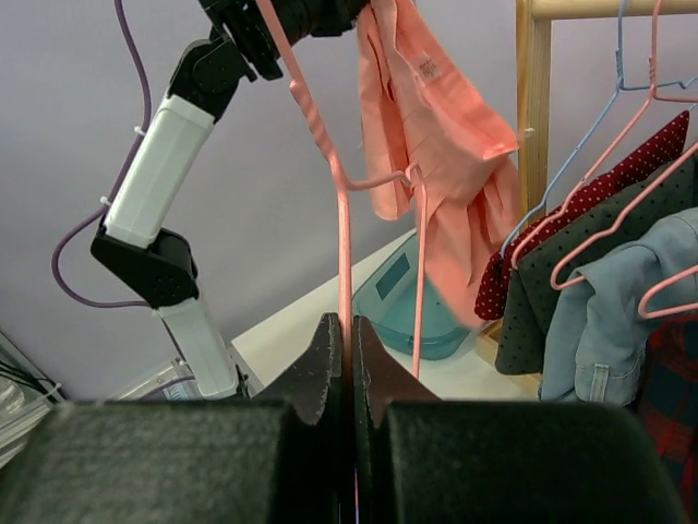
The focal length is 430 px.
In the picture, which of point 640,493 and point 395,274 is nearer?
point 640,493

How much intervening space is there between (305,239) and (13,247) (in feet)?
1.91

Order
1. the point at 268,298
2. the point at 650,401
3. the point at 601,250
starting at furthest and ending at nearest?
the point at 268,298 > the point at 601,250 > the point at 650,401

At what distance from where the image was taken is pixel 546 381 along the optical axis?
20.42 inches

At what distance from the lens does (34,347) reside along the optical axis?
80.3cm

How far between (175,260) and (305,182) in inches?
20.64

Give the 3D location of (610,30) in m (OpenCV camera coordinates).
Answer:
(0.413, -0.380, 0.678)

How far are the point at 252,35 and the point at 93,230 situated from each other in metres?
0.55

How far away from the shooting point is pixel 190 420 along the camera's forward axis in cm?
3.3

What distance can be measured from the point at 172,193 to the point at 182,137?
0.227ft

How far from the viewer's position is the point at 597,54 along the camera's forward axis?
0.71 meters

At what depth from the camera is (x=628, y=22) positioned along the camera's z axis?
0.64 metres

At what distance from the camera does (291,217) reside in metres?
1.02

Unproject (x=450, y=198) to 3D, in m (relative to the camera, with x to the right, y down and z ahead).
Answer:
(0.152, -0.106, 0.664)

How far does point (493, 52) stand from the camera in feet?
2.85

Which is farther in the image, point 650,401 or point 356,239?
point 356,239

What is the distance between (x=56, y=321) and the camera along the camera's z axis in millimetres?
808
